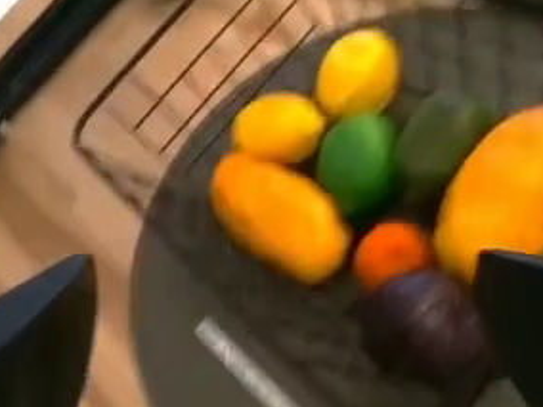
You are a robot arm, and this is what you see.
1. If the gripper fingers can only open to 0.7 in, is the darker green fruit located at [358, 142] too wide to fit between them?
Yes
2. With respect to the picture, does the small orange fruit located at [396, 245] head down or up to reach the darker green fruit located at [358, 142]?
Up
3. Is it left or right that the small orange fruit located at [396, 245] needs to move in order to be horizontally centred in the image?
Left
4. Please state whether the yellow lemon located at [358, 73] is down or up from the darker green fruit located at [358, 142] in the image frame.
Up
